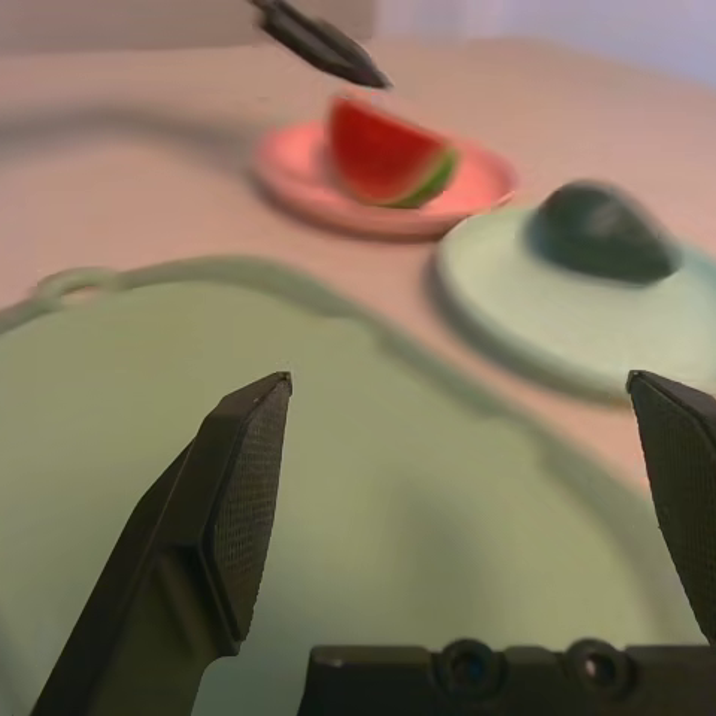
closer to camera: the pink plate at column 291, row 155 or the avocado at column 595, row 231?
avocado
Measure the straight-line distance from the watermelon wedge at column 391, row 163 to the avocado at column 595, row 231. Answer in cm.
13.8
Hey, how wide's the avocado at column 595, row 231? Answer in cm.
5.2
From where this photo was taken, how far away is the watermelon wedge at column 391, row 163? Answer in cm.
38.2
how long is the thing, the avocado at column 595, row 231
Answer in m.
0.085
